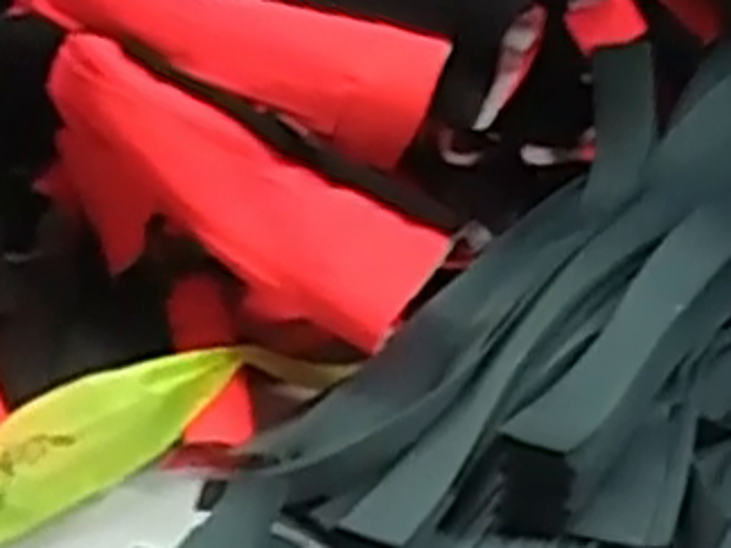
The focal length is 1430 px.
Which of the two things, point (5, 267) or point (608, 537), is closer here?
point (608, 537)

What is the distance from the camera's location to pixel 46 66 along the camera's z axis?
749mm

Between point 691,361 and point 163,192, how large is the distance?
27.9cm

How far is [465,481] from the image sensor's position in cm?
64.8

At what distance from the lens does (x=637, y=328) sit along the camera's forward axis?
68.8cm

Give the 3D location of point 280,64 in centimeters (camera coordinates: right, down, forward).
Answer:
(-4.5, -11.1, 75.5)

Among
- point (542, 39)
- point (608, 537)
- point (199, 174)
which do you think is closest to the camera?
point (608, 537)

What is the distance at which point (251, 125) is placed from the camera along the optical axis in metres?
0.745

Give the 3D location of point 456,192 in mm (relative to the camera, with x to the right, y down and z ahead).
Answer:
(55, -49, 864)

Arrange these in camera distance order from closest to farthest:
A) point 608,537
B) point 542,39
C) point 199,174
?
point 608,537, point 199,174, point 542,39

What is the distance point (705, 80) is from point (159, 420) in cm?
40.8

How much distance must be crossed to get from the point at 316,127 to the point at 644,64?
9.37 inches

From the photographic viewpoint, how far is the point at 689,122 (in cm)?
88.1

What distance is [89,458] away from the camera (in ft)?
2.246

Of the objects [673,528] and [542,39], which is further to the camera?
[542,39]

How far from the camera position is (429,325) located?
2.477 ft

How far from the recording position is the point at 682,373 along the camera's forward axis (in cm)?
70.2

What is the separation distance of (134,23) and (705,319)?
0.333 meters

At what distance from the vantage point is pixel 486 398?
698 millimetres

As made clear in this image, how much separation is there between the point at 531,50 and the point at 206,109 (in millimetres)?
204

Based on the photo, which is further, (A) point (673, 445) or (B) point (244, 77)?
(B) point (244, 77)

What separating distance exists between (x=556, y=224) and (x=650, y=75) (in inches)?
4.95

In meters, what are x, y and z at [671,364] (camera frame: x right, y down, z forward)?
(0.150, 0.044, 0.696)
